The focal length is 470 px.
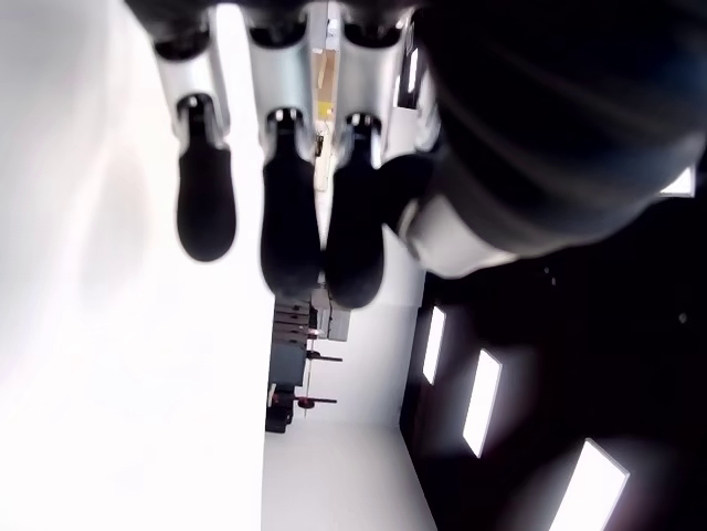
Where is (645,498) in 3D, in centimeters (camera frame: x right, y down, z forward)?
(149.2, 116.7, 166.3)

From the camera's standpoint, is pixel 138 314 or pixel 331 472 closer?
pixel 138 314

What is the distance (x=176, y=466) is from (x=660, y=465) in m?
2.339

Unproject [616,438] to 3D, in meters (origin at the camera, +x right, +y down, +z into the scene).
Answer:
(1.425, 0.915, 1.996)

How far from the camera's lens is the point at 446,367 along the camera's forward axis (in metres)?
3.899

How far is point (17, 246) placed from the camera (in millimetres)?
78

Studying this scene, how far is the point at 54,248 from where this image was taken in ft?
0.308

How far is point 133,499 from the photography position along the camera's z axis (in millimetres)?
146

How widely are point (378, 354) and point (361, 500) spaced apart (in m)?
1.347

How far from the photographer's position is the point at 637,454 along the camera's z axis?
182.0cm

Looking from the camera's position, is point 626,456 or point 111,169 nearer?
point 111,169

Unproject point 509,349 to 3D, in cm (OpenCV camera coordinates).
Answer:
(114.1, 58.4, 315.4)

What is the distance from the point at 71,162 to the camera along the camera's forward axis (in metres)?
0.096

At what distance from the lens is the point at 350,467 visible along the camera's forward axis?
3.777 m

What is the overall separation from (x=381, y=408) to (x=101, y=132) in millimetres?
4388

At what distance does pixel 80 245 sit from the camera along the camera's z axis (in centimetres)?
10.7

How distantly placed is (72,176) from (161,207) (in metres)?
0.067

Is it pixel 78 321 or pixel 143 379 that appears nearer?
pixel 78 321

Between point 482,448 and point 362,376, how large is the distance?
55.17 inches

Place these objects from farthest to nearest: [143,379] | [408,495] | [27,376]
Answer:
[408,495], [143,379], [27,376]

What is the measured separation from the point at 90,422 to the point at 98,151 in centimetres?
8.0

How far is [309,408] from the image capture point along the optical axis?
13.630 feet

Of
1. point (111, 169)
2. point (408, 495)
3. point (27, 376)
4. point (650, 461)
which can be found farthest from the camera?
point (408, 495)
